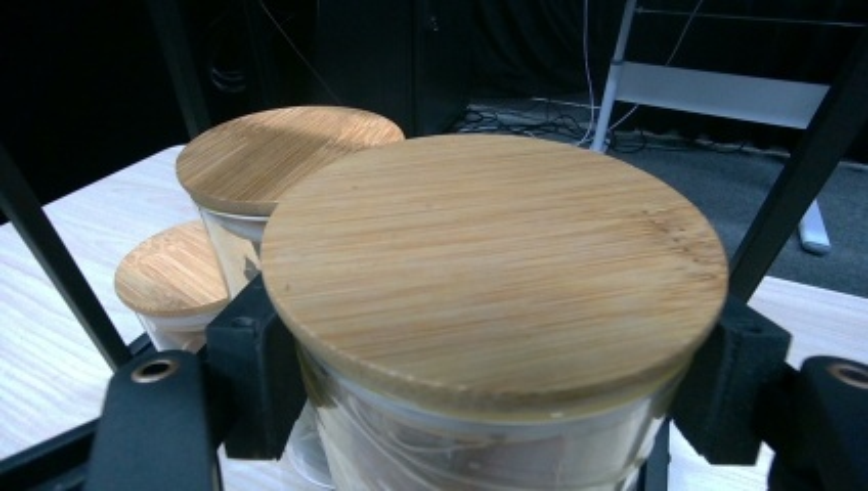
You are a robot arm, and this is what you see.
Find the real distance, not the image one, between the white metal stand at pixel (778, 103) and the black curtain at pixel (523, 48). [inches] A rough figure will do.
39
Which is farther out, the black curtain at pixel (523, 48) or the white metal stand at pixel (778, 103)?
black curtain
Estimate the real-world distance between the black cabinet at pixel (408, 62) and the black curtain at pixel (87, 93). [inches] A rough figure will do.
36
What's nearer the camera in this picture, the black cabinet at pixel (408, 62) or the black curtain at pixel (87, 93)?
black curtain
